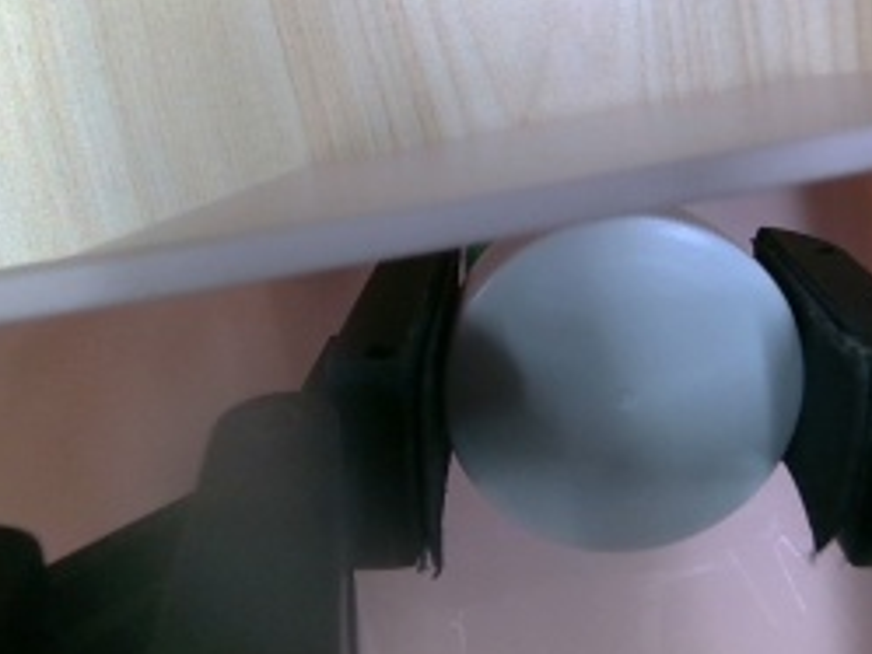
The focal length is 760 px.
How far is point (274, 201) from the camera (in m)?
0.154
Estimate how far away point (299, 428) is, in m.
0.068
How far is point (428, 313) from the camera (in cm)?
8.5
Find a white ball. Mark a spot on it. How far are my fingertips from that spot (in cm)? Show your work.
Where the fingertips would meet: at (598, 288), depth ≈ 11.2 cm
White ball: at (625, 361), depth ≈ 8.0 cm
Ahead = object depth − fingertip depth = 8.0 − 11.2 = -3.2 cm
Right of the fingertips ≈ 0.0 cm
Down from the fingertips ≈ 0.6 cm
Straight-line distance = √(ahead² + right² + down²) = √((-3.2)² + 0.0² + 0.6²) = 3.3 cm
